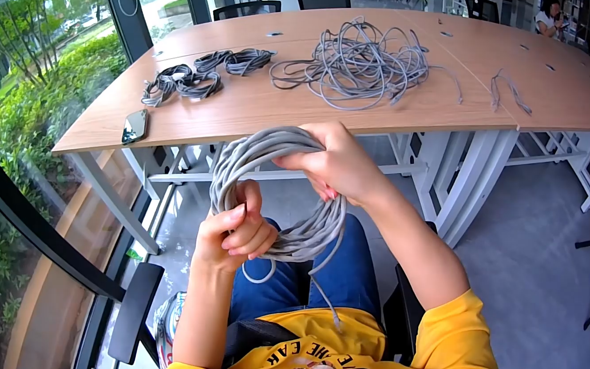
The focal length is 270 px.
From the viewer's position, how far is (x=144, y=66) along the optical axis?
1.03m

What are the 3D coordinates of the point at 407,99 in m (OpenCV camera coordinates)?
(0.295, -0.210, 0.640)

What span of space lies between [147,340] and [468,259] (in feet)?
4.29

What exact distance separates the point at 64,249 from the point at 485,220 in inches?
71.23

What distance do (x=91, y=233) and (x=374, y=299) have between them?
1.38m

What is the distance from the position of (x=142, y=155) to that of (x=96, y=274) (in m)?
0.59

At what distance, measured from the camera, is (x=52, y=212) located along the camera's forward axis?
3.468ft

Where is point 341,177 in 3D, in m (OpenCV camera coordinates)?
(0.039, -0.006, 0.228)

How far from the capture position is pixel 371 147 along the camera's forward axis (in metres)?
2.09

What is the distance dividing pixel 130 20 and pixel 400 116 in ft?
4.58

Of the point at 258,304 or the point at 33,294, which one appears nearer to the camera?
the point at 258,304

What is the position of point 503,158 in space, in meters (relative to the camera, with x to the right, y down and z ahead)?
(0.687, -0.061, 0.698)

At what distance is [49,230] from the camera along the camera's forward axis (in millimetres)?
633

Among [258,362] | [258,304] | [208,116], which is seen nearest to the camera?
[258,362]

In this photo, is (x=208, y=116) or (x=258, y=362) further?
(x=208, y=116)

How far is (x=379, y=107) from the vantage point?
61.3cm

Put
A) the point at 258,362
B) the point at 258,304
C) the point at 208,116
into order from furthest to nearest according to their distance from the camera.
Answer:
1. the point at 208,116
2. the point at 258,304
3. the point at 258,362

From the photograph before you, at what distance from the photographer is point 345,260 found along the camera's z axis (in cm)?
59.0

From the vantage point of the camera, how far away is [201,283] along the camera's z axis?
0.29 metres

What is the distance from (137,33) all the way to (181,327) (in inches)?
57.10

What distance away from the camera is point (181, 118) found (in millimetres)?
661

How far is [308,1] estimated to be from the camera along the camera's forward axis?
6.329 ft
